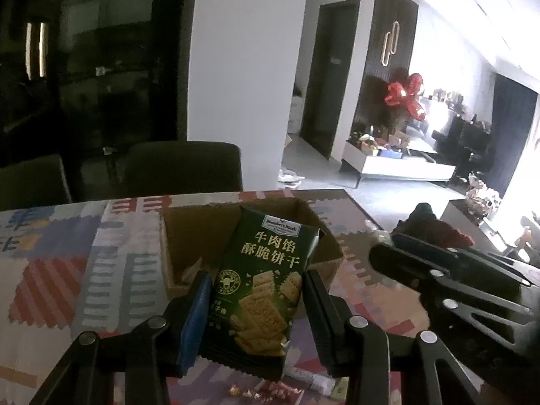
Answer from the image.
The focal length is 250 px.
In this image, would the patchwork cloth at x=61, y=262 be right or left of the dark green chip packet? Left.
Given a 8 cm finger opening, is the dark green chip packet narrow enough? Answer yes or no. Yes.
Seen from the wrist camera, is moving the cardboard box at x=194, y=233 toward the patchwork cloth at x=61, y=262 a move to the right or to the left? Left.
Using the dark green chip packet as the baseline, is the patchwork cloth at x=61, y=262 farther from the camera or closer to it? Farther.
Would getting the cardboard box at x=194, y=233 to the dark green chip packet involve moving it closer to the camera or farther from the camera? Closer.
